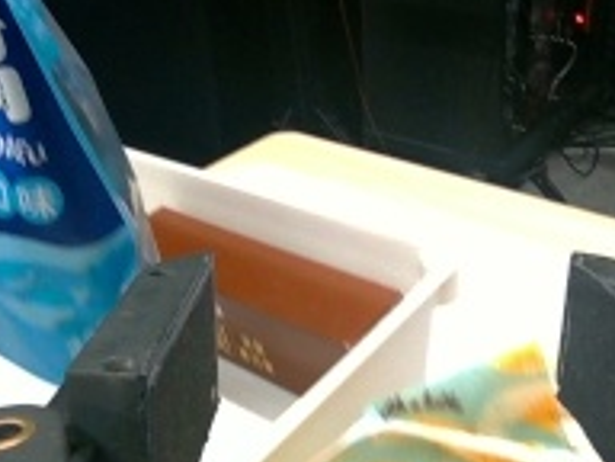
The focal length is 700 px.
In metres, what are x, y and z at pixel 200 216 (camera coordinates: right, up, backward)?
(-0.066, 0.009, -0.435)

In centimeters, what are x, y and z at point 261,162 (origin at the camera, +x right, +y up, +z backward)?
(-4.2, 6.4, -65.5)

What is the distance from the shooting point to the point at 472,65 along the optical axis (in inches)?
62.04

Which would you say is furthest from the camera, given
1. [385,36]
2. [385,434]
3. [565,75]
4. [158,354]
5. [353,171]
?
[565,75]

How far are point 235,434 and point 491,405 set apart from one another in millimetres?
168

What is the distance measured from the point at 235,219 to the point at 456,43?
1271 millimetres

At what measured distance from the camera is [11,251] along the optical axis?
247 millimetres

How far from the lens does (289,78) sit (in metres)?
1.58

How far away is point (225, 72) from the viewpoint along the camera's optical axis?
164.0 cm

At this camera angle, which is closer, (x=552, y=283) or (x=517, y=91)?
(x=552, y=283)

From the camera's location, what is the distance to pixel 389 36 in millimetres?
1573

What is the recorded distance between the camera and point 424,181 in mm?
584

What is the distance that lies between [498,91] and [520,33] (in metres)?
0.21

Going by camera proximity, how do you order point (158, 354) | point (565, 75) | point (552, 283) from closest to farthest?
1. point (158, 354)
2. point (552, 283)
3. point (565, 75)

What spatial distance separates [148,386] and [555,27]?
1.99m

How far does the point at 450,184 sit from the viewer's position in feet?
1.89

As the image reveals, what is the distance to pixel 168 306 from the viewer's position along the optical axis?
8.5 cm

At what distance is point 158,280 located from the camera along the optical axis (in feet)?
0.31

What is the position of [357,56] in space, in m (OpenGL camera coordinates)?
(0.116, 0.398, -1.606)

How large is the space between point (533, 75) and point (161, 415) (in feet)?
6.26

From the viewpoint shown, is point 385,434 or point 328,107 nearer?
point 385,434

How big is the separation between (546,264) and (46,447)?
1.413 feet
